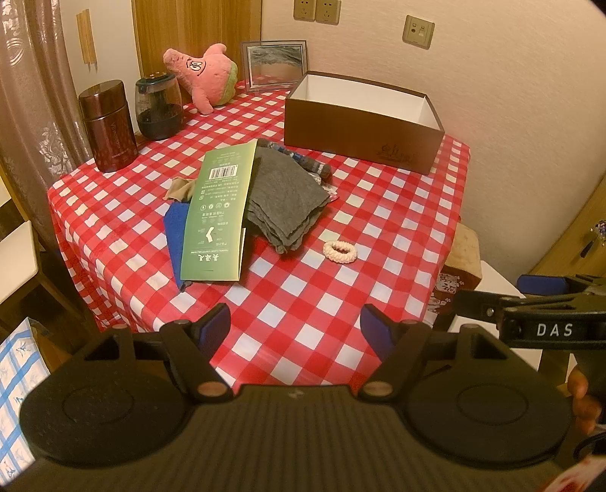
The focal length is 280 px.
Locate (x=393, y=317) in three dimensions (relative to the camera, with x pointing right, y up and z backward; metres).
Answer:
(0.130, -0.103, -0.350)

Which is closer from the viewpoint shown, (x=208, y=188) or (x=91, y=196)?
(x=208, y=188)

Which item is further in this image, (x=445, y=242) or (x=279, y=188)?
(x=445, y=242)

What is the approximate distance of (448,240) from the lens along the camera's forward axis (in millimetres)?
452

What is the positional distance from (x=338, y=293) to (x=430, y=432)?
337 millimetres

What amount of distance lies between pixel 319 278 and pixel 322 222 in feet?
0.36

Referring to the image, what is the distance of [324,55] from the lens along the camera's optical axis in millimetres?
794

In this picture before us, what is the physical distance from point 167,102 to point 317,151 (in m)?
0.39

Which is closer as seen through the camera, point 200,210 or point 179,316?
point 179,316

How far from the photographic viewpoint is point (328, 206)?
49.5 centimetres

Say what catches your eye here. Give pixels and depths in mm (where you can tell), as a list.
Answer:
- rolled dark patterned sock (303, 161): 482 mm
- brown canister (108, 127): 464 mm
- red-and-white checked tablecloth (303, 288): 379 mm
- open brown box (360, 133): 547 mm
- dark glass jar (159, 108)
- pink star plush (205, 76): 642 mm

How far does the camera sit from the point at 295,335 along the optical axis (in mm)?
332

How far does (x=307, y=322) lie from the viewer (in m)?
0.34

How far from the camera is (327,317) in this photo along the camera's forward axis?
0.35 meters

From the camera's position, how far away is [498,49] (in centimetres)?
47.3

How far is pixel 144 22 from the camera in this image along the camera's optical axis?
475 millimetres

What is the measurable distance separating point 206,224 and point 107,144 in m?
0.35

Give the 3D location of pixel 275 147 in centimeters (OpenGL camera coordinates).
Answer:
(-3.6, 16.3, -47.9)
